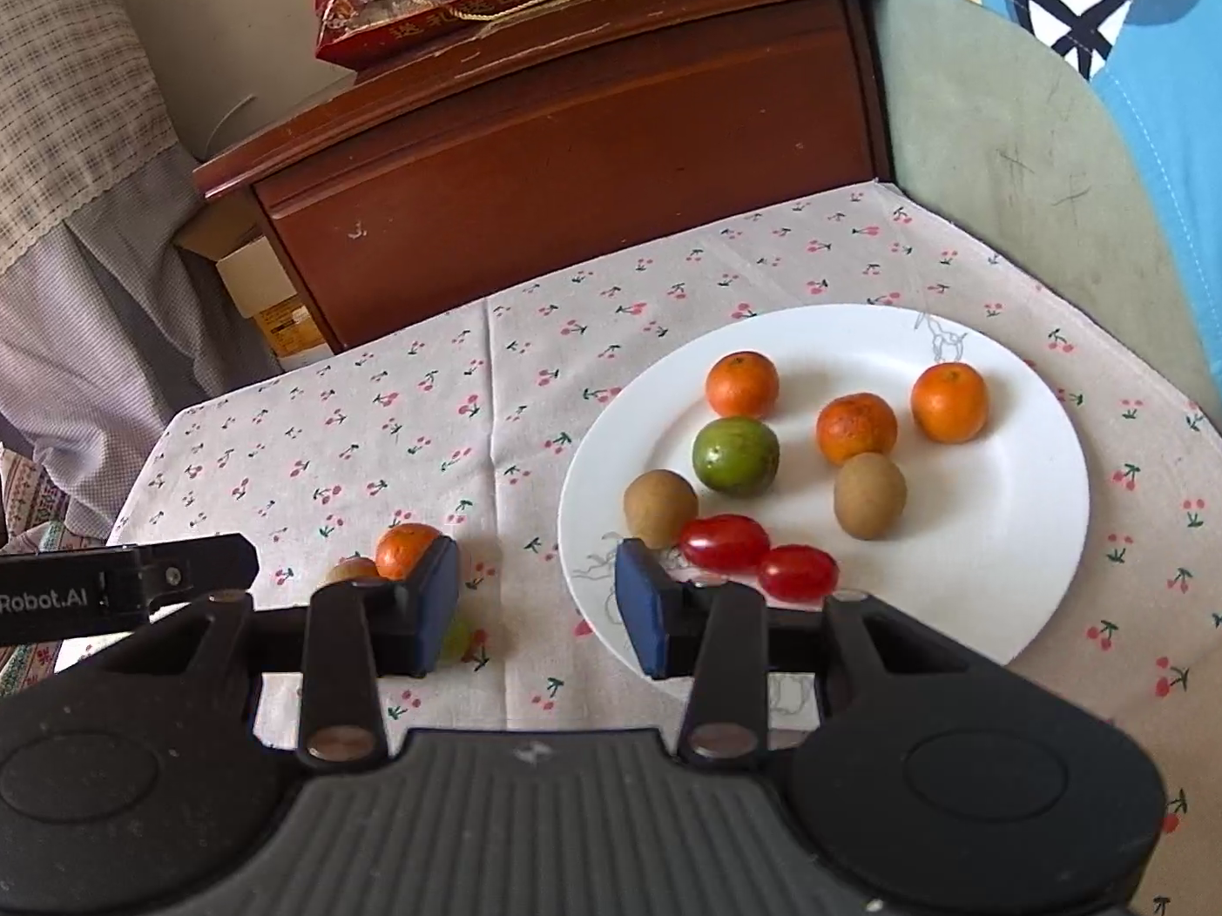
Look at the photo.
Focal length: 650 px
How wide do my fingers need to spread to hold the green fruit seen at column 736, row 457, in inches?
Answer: 1.3in.
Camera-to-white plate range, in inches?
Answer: 6.8in.
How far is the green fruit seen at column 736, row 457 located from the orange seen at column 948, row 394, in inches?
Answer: 3.4in.
